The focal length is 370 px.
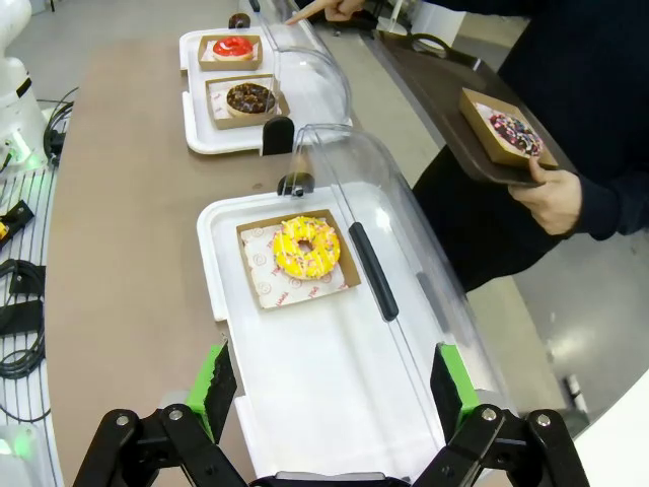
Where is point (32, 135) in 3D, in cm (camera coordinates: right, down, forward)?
(-70.8, -28.0, 65.4)

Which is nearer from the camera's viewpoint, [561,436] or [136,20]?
[561,436]

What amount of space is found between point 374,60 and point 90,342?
9.119 ft

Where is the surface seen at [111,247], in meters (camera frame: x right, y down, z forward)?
(-0.316, -0.006, 0.479)

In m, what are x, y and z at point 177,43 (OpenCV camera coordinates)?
(-0.371, -0.525, 0.772)

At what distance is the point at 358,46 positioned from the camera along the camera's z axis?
8.695ft

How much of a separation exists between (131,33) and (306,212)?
267.1 centimetres

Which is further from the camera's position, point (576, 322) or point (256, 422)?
point (576, 322)

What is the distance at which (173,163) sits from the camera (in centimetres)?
57.7

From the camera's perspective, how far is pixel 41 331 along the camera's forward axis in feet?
1.664

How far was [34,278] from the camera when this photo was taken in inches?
21.39

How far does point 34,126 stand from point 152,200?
50.0 centimetres

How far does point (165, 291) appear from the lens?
0.464 metres

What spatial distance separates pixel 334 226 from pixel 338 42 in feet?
8.715

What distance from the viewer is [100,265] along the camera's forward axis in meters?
0.462

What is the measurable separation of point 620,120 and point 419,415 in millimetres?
515

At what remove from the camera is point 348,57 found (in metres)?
2.508

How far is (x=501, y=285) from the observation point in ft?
5.546

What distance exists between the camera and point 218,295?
1.476ft

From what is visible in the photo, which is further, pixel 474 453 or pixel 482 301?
pixel 482 301

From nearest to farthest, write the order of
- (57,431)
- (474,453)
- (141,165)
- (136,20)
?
(474,453) < (57,431) < (141,165) < (136,20)

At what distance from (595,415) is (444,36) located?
3.159m

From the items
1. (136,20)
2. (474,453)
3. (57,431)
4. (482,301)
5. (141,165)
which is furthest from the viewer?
(136,20)
